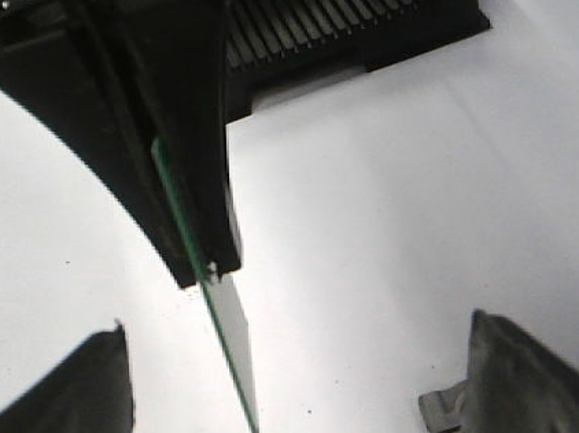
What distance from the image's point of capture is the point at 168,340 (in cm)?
37.0

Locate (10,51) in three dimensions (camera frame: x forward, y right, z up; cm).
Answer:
(13.2, -5.5, 3.2)

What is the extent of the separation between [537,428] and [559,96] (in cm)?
37.3

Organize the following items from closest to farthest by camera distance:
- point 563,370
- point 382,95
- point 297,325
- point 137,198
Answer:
point 563,370
point 137,198
point 297,325
point 382,95

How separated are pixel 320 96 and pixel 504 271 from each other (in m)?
0.170

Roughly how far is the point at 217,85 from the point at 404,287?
0.802 ft

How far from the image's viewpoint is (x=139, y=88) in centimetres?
14.3

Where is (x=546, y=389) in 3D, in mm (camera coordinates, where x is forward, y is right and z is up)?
(88, 33, -22)

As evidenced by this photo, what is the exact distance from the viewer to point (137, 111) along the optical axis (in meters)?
0.149

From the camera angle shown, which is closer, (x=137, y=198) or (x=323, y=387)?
(x=137, y=198)

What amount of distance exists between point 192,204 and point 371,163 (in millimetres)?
268

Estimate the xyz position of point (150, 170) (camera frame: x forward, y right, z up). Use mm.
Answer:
(152, -31, 10)

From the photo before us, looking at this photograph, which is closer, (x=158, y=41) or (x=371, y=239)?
(x=158, y=41)

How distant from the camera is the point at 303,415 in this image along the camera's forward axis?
33.6 cm

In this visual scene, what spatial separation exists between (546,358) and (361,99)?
14.29 inches

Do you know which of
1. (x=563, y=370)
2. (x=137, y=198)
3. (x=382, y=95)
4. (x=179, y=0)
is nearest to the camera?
(x=563, y=370)

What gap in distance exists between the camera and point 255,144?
0.439 metres

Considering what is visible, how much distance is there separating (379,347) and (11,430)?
0.923 ft

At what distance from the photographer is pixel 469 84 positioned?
43.8 centimetres

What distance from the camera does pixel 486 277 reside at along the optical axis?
1.187 feet

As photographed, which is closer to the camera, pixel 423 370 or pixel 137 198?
pixel 137 198

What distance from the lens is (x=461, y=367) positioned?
33.7 cm

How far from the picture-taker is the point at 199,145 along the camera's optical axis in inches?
5.94
